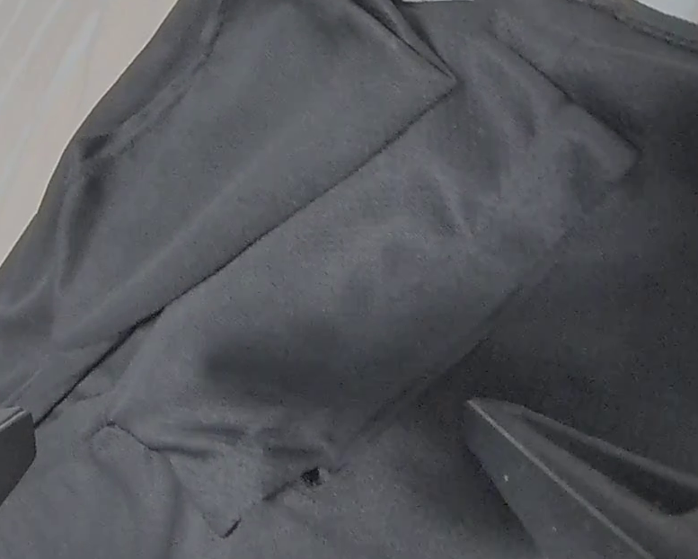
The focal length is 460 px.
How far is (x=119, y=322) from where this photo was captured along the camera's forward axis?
16.3 centimetres

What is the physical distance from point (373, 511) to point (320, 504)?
0.050 ft

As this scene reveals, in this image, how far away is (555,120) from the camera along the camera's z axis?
9.3 centimetres

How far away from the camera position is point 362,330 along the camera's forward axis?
0.11m

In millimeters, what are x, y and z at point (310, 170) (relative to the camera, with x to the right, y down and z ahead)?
(-10, -29, 123)

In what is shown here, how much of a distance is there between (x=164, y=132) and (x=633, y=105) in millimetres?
153

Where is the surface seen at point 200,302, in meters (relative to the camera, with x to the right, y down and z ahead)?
(-0.044, 0.008, 0.137)

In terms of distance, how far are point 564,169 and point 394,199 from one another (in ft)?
0.12

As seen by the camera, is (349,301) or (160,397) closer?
(349,301)

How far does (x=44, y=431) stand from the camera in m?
0.19

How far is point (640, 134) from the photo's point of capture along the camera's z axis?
3.51 inches

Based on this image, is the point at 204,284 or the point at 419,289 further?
the point at 204,284

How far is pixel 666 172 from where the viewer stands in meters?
0.09

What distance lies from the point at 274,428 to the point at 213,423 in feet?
0.06

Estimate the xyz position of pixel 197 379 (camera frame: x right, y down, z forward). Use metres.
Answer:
(-0.042, 0.030, 0.130)

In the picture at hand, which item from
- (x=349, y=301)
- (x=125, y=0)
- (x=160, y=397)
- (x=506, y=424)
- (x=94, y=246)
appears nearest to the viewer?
(x=506, y=424)

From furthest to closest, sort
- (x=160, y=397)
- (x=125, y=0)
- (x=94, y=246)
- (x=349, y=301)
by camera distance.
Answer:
(x=125, y=0) → (x=94, y=246) → (x=160, y=397) → (x=349, y=301)

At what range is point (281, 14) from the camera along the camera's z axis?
0.14 meters

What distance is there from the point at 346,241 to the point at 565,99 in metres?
0.06

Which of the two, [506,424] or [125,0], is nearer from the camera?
[506,424]

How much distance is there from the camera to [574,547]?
7.0 cm

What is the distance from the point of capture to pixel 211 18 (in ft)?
0.51

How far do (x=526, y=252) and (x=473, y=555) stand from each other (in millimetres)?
67
